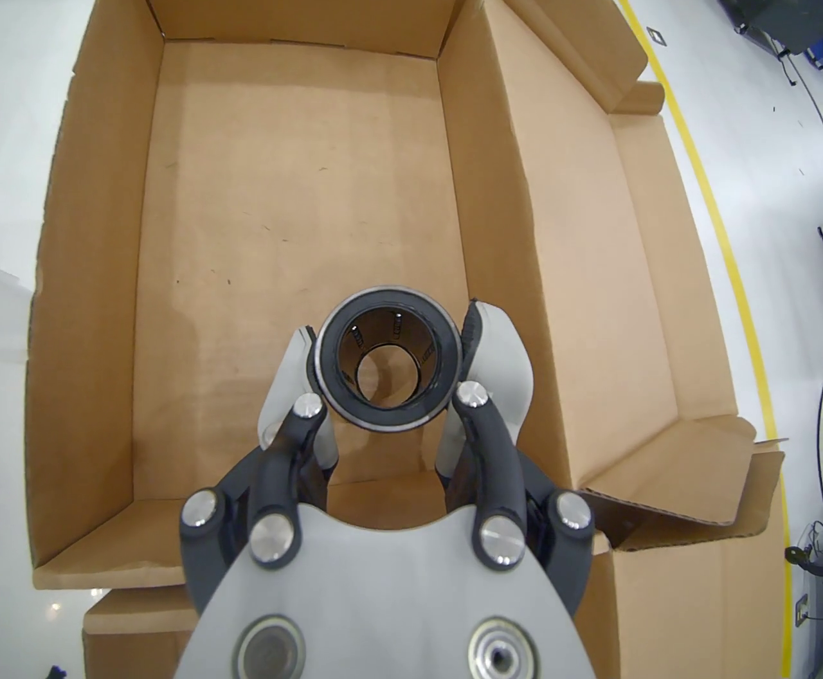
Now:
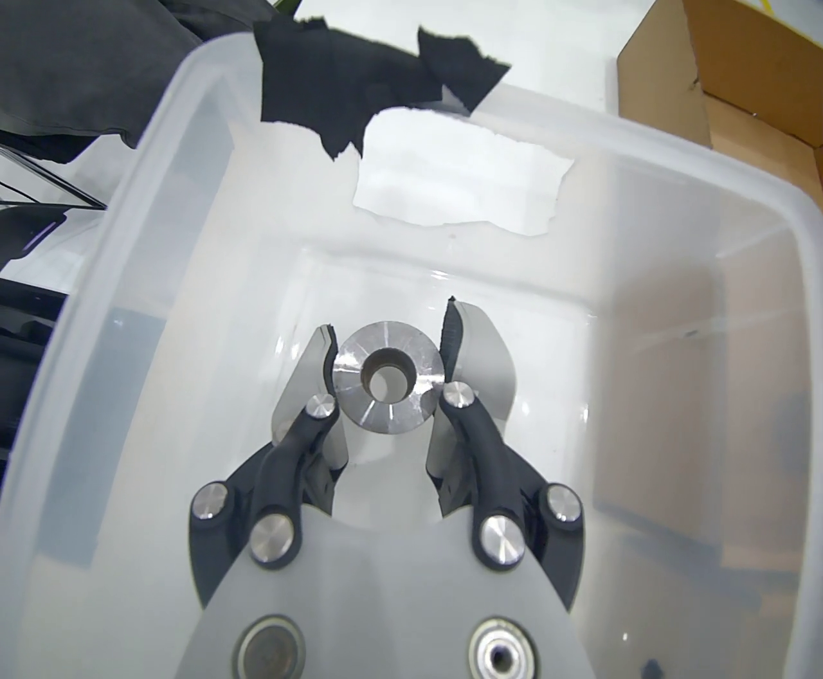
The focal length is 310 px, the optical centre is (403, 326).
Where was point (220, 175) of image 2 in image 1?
out of view
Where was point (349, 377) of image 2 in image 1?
moved
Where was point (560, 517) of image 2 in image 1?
on the gripper
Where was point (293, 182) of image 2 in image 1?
out of view
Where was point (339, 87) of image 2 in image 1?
out of view
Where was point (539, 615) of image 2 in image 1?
on the gripper
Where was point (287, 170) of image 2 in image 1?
out of view
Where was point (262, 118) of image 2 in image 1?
out of view
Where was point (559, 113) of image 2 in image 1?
out of view
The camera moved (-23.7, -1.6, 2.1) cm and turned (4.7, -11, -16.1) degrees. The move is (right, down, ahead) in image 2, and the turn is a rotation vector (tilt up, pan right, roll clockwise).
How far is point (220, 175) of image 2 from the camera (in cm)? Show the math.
Same point in image 1: out of view, so can't triangulate
Depth ≈ 9.8 cm
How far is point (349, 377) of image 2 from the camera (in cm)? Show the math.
Same point in image 1: it moved, so can't triangulate
Depth ≈ 11.2 cm
